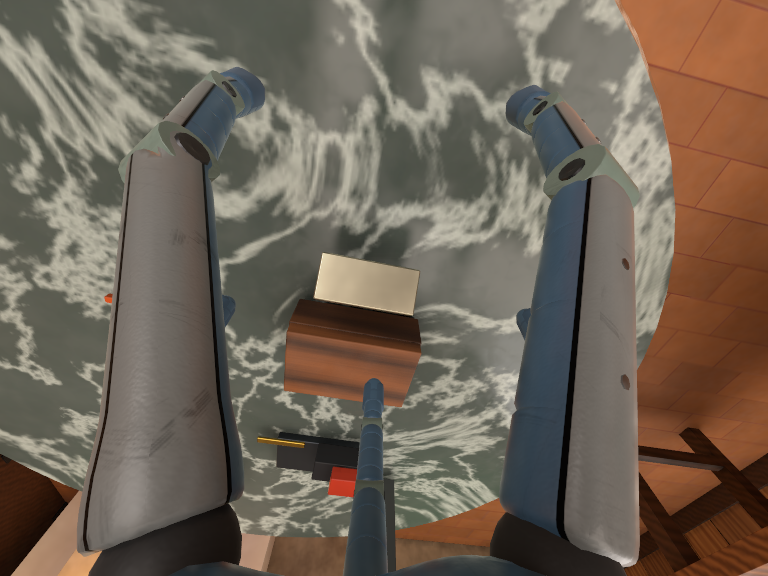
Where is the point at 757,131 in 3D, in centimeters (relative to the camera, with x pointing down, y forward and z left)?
(-53.4, 101.4, -127.4)

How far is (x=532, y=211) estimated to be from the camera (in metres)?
0.335

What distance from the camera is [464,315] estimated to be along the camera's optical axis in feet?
1.345

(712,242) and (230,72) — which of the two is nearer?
(230,72)

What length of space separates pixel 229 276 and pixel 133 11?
0.254 metres

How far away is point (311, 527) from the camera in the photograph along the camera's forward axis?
75.8 centimetres

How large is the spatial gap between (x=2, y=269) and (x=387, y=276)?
0.495 m

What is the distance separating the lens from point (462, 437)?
1.822 ft

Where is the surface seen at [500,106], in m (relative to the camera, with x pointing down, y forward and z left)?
(-0.173, 0.283, -0.111)

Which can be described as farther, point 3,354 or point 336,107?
point 3,354

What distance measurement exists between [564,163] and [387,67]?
0.866ft

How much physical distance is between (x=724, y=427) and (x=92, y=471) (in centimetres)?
294.8

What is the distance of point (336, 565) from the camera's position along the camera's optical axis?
97.72 inches

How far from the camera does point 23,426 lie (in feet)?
1.794

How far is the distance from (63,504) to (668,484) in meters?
4.708

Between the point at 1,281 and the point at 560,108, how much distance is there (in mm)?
628

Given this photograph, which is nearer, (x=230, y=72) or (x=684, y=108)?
(x=230, y=72)

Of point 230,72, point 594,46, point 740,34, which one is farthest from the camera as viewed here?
point 740,34

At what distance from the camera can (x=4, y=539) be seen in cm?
197.9

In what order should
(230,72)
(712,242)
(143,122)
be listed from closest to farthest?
(230,72)
(143,122)
(712,242)

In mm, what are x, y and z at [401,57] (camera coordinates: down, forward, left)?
(-205, 264, -16)

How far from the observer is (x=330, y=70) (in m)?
0.269

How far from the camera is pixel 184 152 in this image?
0.061 metres
